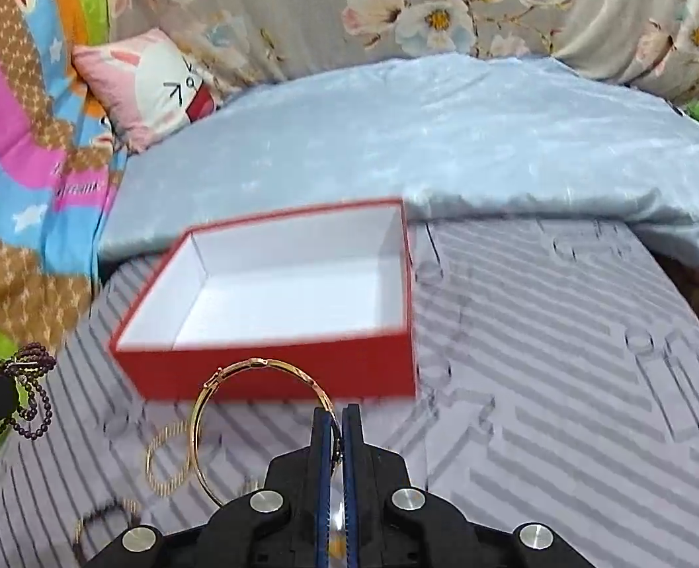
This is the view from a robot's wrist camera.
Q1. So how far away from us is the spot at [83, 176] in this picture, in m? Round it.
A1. 0.63 m

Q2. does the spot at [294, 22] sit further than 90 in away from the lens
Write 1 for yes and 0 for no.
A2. 0

